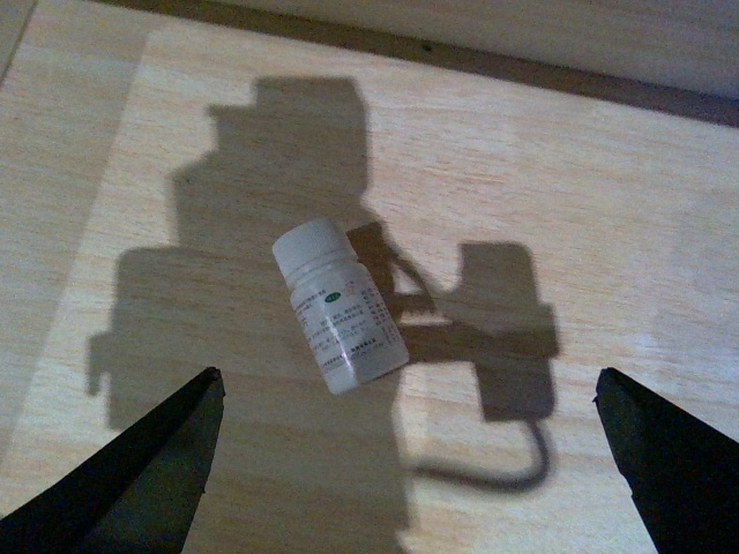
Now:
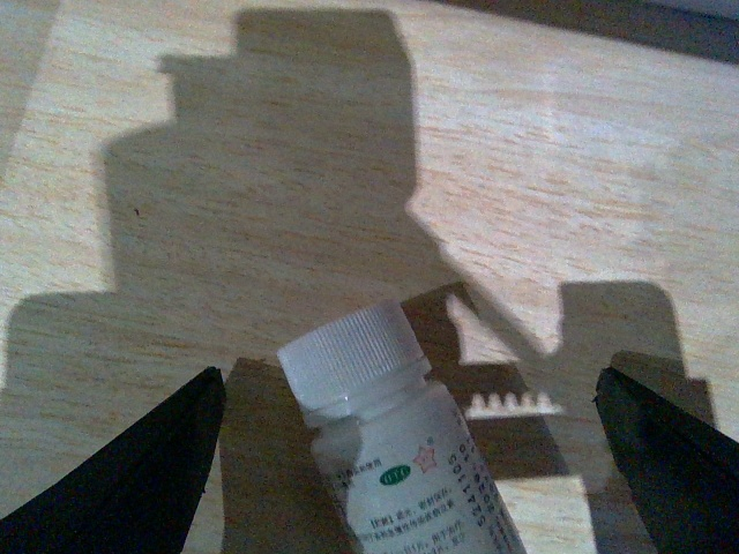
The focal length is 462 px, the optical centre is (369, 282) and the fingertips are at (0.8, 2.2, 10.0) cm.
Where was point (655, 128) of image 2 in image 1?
[505, 130]
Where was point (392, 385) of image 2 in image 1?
[331, 256]
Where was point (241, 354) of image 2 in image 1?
[252, 261]
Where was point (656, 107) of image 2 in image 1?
[506, 117]
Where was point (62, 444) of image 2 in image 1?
[146, 313]
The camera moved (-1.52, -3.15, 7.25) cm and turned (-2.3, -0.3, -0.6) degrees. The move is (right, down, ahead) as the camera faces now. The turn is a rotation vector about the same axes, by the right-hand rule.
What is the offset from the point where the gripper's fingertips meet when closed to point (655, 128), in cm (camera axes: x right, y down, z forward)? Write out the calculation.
Same point in image 1: (505, 130)
Lens distortion: small
Without the rotation = (505, 130) rotated by (2.3, 0.3, 0.6) degrees = (511, 110)
Disparity in x = 511 - 655 = -144 px
Pixels from centre = 511 - 369 = 142 px
Depth = (focal length · move right - pixels from centre · move ahead) / disparity = (462 · (-1.52) - 142 · 7.25) / (-144) = (-702.24 - 1029.5) / (-144) = -1731.74 / (-144) = 12.0 cm
Right of the camera = (x - centre x) · depth / focal length = (655 - 369) · 12.0 / 462 = 7.4 cm
Down from the camera = (y - centre y) · depth / focal length = (128 - 282) · 12.0 / 462 = -4.0 cm
Offset = (right, down, depth) - fingertips = (7.4, -4.0, 12.0) - (0.8, 2.2, 10.0) = (6.6, -6.2, 2.0) cm
Between the fingers? no
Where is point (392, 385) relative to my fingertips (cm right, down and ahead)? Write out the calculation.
Same point in image 1: (331, 256)
Lens distortion: small
Without the rotation = (331, 256) rotated by (2.3, 0.3, 0.6) degrees = (334, 237)
Disparity in y = 237 - 385 = -148 px
Pixels from centre = 237 - 282 = -45 px
Depth = (focal length · move down - pixels from centre · move ahead) / disparity = (462 · (-3.15) - (-45) · 7.25) / (-148) = (-1455.3 - (-326.25)) / (-148) = -1129.05 / (-148) = 7.6 cm
Right of the camera = (x - centre x) · depth / focal length = (392 - 369) · 7.6 / 462 = 0.4 cm
Down from the camera = (y - centre y) · depth / focal length = (385 - 282) · 7.6 / 462 = 1.7 cm
Offset = (right, down, depth) - fingertips = (0.4, 1.7, 7.6) - (0.8, 2.2, 10.0) = (-0.4, -0.5, -2.4) cm
Between the fingers? maybe
